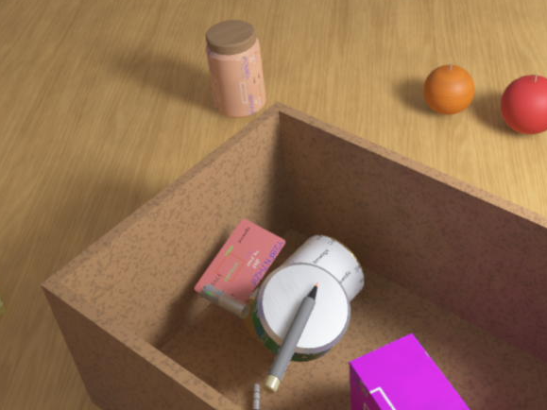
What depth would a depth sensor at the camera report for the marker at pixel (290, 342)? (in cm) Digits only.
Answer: 67.9
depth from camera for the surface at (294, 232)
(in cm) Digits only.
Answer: 91.8
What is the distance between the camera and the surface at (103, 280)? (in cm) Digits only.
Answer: 70.7
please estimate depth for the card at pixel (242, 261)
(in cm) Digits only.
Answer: 78.9
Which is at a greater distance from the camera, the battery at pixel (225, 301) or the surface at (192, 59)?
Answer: surface at (192, 59)
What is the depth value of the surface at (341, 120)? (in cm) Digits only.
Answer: 106.6
